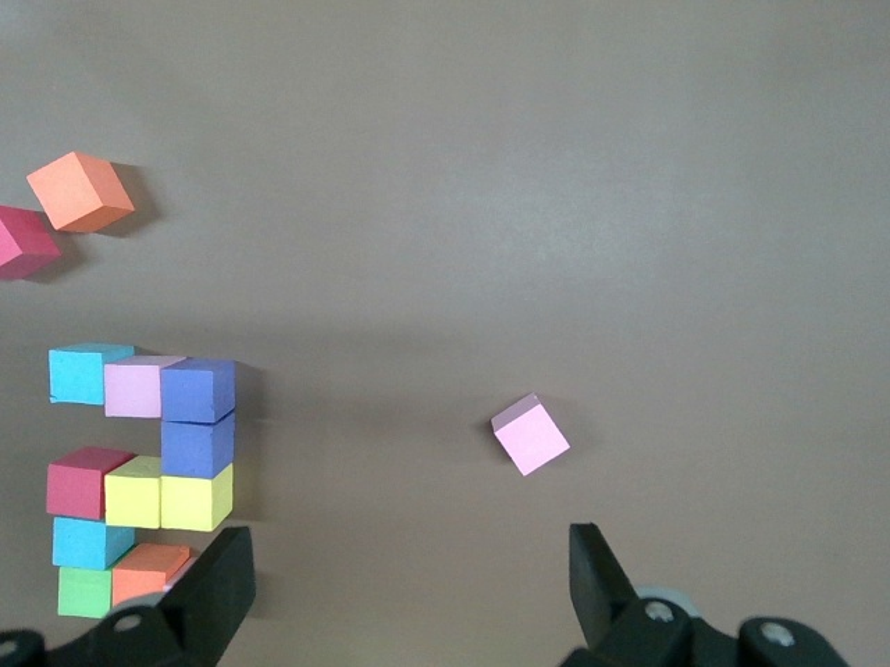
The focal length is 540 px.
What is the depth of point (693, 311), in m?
0.62
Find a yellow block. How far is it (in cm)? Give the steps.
Position in the image: (196, 503)
Edges: (162, 498), (231, 498)
Span in the image = 231 - 162 = 69 px
Real span ≈ 7.4 cm
Distance = focal length * real span / span in the image = 540 * 7.4 / 69 = 57.9 cm
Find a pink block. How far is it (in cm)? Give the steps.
Position in the image: (526, 431)
Edges: (510, 407), (547, 462)
Span in the image = sqrt((547 - 510)^2 + (462 - 407)^2) = 66 px
Real span ≈ 7.1 cm
Distance = focal length * real span / span in the image = 540 * 7.1 / 66 = 58.1 cm
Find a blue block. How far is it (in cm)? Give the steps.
Position in the image: (88, 545)
Edges: (90, 569), (95, 521)
Span in the image = sqrt((95 - 90)^2 + (569 - 521)^2) = 48 px
Real span ≈ 5.7 cm
Distance = focal length * real span / span in the image = 540 * 5.7 / 48 = 64.1 cm
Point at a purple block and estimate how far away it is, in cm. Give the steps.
Position in the image: (196, 450)
Edges: (162, 445), (232, 445)
Span in the image = 232 - 162 = 70 px
Real span ≈ 7.5 cm
Distance = focal length * real span / span in the image = 540 * 7.5 / 70 = 57.9 cm
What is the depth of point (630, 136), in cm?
59.8
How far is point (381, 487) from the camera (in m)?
0.66
